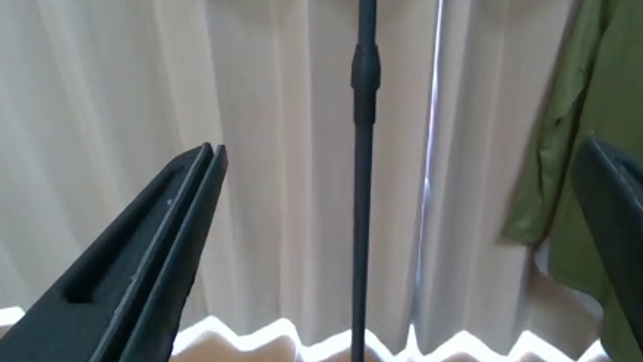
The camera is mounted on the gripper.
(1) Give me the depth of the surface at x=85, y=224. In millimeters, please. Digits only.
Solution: 1031
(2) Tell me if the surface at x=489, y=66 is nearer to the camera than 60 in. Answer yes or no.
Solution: Yes
